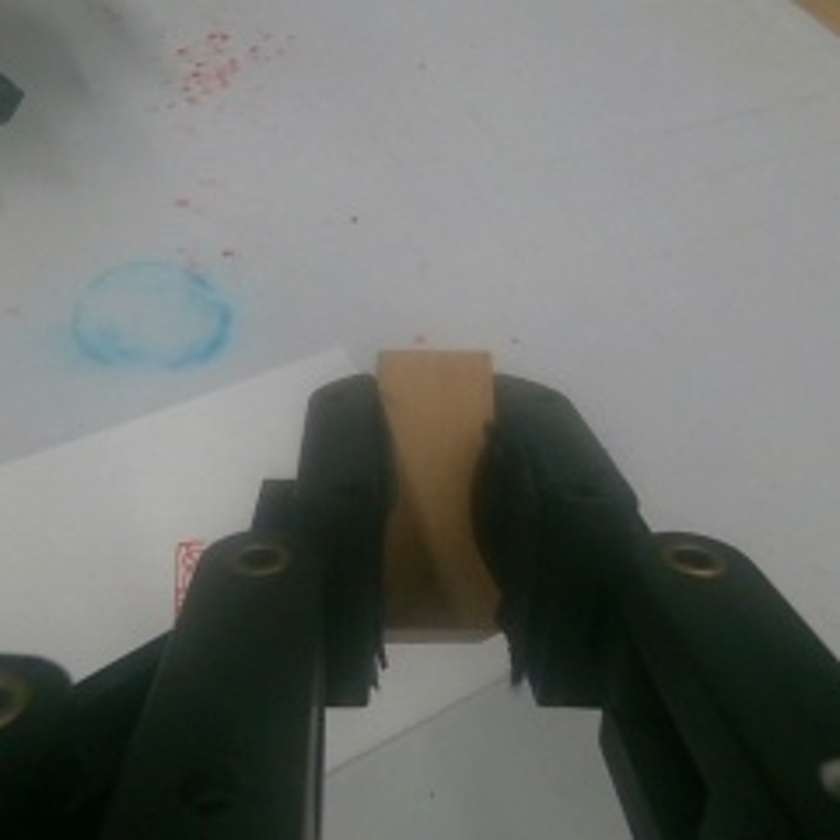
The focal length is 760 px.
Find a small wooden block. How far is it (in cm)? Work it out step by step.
Position in the image: (435, 474)
Endpoints: (435, 350), (439, 641)
Span in pixels = sqrt((439 - 435)^2 + (641 - 350)^2) = 291 px
Actual span: about 3.9 cm
Distance = focal length * actual span / span in pixels = 760 * 3.9 / 291 = 10.2 cm
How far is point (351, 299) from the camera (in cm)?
25.3
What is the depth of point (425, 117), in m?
0.313
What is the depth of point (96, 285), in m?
0.244
